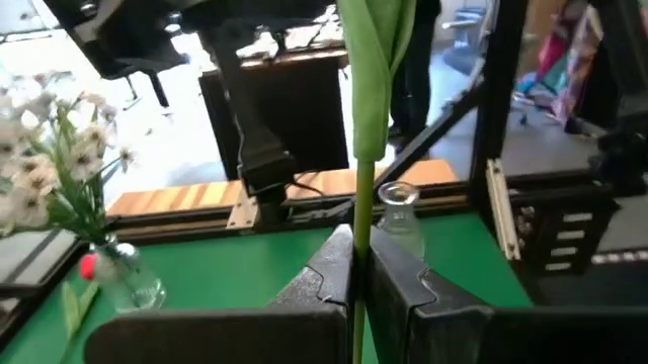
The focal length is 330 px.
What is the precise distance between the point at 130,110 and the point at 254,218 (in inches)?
161.06

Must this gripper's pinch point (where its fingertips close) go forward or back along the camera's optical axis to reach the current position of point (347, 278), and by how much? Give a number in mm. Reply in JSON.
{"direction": "back", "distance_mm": 40}

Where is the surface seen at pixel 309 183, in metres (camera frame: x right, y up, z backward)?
(-0.038, 0.003, -0.683)

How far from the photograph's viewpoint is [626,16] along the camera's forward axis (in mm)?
460

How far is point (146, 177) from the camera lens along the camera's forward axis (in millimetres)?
2571

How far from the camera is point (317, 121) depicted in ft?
5.69

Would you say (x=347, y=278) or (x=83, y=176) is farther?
(x=83, y=176)

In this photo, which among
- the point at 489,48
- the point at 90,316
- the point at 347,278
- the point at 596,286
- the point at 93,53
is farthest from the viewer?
the point at 596,286

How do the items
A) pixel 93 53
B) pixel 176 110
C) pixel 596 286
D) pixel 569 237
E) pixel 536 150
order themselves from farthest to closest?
pixel 176 110
pixel 536 150
pixel 596 286
pixel 569 237
pixel 93 53

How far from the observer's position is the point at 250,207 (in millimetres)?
622

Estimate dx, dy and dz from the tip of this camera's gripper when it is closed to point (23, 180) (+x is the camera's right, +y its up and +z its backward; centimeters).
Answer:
(-28.2, 2.3, -18.1)

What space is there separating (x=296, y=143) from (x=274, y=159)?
1276 millimetres

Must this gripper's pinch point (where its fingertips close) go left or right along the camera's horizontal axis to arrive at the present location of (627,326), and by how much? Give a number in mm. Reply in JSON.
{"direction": "right", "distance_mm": 22}

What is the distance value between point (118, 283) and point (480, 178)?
55.7 cm

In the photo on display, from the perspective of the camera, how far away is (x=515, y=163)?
7.119 feet

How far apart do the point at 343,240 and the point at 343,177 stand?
600mm

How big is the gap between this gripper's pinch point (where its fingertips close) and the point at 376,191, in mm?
441

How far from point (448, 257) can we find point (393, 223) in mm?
124

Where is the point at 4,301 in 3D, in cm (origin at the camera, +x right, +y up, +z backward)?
(-49.3, -17.9, -49.8)

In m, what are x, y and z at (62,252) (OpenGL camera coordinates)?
(-0.477, -0.121, -0.583)

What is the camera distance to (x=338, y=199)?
0.61m

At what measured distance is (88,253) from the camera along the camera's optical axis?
0.60 m

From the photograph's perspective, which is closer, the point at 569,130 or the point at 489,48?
the point at 489,48

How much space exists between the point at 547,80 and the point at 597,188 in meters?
2.53

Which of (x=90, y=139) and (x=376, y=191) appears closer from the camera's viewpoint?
(x=90, y=139)

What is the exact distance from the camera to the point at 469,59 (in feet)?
8.05

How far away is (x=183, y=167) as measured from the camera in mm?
2628
